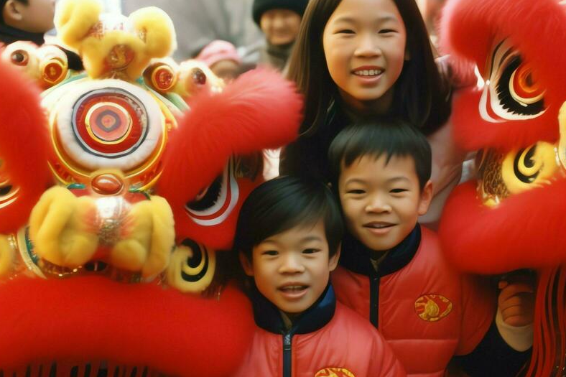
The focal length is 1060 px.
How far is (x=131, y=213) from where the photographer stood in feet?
5.92

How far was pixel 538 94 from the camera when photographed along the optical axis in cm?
203

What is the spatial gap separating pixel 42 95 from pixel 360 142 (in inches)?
23.7

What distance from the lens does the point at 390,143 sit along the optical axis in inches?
80.2

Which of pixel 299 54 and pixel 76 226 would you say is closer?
pixel 76 226

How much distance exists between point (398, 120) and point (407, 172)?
0.16 meters

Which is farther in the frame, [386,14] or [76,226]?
[386,14]

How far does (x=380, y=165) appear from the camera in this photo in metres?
2.02

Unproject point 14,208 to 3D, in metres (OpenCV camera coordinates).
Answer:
(-0.47, 0.04, 1.90)

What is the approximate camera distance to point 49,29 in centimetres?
303

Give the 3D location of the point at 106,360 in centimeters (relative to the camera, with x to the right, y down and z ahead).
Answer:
(-31, 30, 191)

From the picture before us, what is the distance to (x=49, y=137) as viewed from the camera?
6.31 ft

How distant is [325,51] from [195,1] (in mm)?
8759

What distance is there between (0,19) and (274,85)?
1256 mm

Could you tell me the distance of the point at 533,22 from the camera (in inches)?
77.9

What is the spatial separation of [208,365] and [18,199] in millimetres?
442

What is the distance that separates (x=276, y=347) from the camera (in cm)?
195

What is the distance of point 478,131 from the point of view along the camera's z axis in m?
2.09

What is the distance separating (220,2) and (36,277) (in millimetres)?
9248

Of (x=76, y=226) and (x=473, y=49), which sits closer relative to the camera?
(x=76, y=226)

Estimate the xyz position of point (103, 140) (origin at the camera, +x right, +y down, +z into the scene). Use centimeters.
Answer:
(-32, -9, 194)
